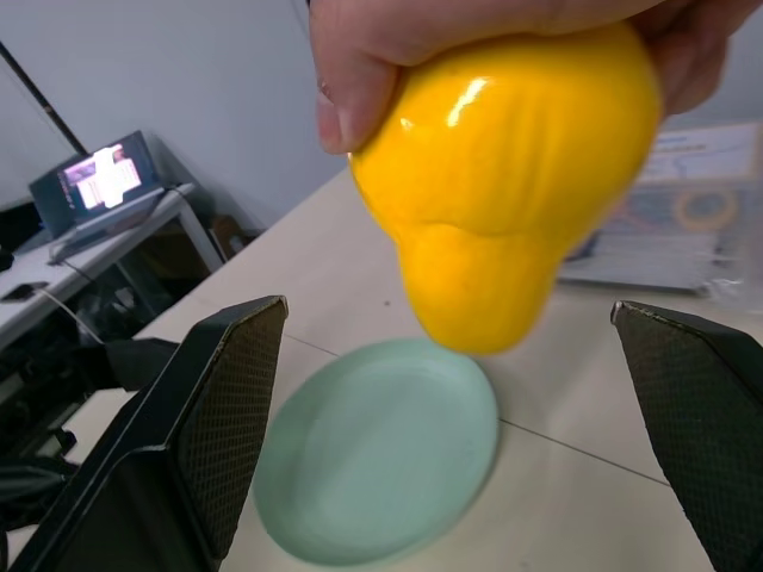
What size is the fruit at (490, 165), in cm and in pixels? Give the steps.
Actual span ≈ 6.0 cm
Edge pixels: (406, 288), (583, 32)
Span in the image = √((583 − 406)² + (288 − 32)²) = 311 px
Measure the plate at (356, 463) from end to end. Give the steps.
Actual span ≈ 18.8 cm
Edge pixels: (259, 512), (494, 395)
Span in the image = √((494 − 259)² + (512 − 395)²) = 263 px
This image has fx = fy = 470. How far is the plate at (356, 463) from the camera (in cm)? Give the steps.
Depth = focal length × actual span / span in the image = 470 × 18.8 / 263 = 33.6 cm
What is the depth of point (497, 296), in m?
0.097
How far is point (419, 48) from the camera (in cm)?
8.1
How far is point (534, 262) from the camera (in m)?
0.095
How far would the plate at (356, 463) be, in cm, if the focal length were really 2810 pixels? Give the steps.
Depth = focal length × actual span / span in the image = 2810 × 18.8 / 263 = 200.9 cm
